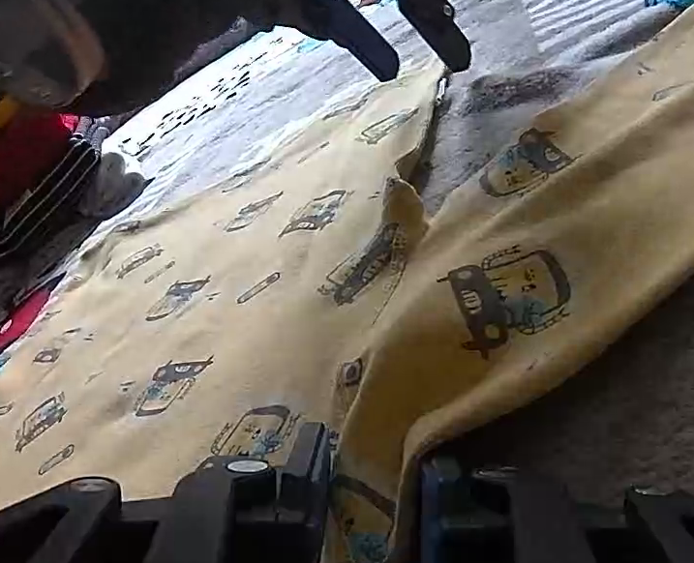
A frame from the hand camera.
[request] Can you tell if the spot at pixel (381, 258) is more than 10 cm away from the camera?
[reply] yes
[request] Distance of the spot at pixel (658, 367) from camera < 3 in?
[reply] no
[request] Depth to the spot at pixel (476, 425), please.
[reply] 13.7 cm
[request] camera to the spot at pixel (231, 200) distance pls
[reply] 39.4 cm
